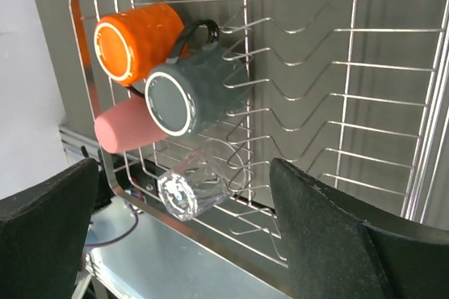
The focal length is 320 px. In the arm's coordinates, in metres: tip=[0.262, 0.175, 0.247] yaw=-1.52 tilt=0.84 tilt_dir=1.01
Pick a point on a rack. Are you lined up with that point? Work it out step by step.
Rack: at (339, 37)
Going straight down, the gripper lands at: (347, 69)
Offset right in the picture ≈ -0.014 m
Offset up in the picture ≈ 0.029 m
Picture right, in the arm's axes = (cos(yaw), sin(yaw)) = (cos(-1.52), sin(-1.52)) = (0.051, -0.999)
Picture up, in the arm's axes = (-sin(yaw), cos(yaw)) = (0.999, 0.051)
Move = offset right × picture right + offset up × picture up = -0.014 × (0.051, -0.999) + 0.029 × (0.999, 0.051) = (0.028, 0.015) m
New position = tip + move = (0.262, 0.175) + (0.028, 0.015) = (0.290, 0.190) m
Length of the move = √(0.028² + 0.015²) = 0.032 m
Lined up (within 0.02 m)? 0.032 ≥ 0.02, so no
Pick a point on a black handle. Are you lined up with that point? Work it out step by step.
Black handle: at (213, 31)
Going straight down, the gripper lands at: (347, 69)
Offset right in the picture ≈ -0.137 m
Offset up in the picture ≈ 0.024 m
Picture right, in the arm's axes = (cos(yaw), sin(yaw)) = (cos(-1.52), sin(-1.52)) = (0.051, -0.999)
Picture up, in the arm's axes = (-sin(yaw), cos(yaw)) = (0.999, 0.051)
Move = offset right × picture right + offset up × picture up = -0.137 × (0.051, -0.999) + 0.024 × (0.999, 0.051) = (0.017, 0.138) m
New position = tip + move = (0.262, 0.175) + (0.017, 0.138) = (0.279, 0.313) m
Length of the move = √(0.017² + 0.138²) = 0.139 m
Lined up (within 0.02 m)? 0.139 ≥ 0.02, so no
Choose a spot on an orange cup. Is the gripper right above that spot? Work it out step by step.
Orange cup: at (135, 40)
Going straight down, the gripper lands at: (347, 69)
Offset right in the picture ≈ -0.198 m
Offset up in the picture ≈ 0.014 m
Picture right, in the arm's axes = (cos(yaw), sin(yaw)) = (cos(-1.52), sin(-1.52)) = (0.051, -0.999)
Picture up, in the arm's axes = (-sin(yaw), cos(yaw)) = (0.999, 0.051)
Move = offset right × picture right + offset up × picture up = -0.198 × (0.051, -0.999) + 0.014 × (0.999, 0.051) = (0.004, 0.199) m
New position = tip + move = (0.262, 0.175) + (0.004, 0.199) = (0.266, 0.374) m
Length of the move = √(0.004² + 0.199²) = 0.199 m
Lined up (within 0.02 m)? 0.199 ≥ 0.02, so no
